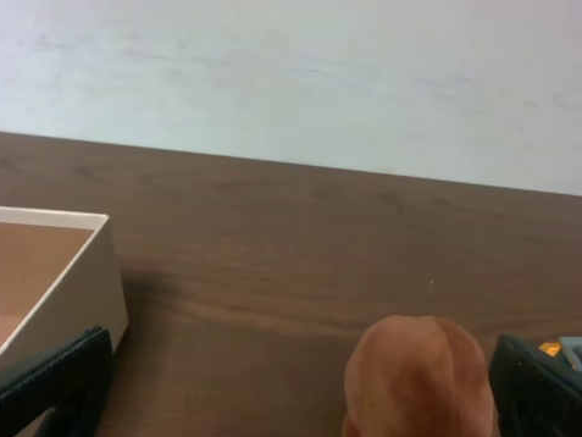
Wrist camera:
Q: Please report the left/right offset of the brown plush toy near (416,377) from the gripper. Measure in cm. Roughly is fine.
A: right 6 cm
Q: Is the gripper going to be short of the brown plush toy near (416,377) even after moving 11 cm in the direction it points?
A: nope
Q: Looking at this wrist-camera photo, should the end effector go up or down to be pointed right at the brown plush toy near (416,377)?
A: down
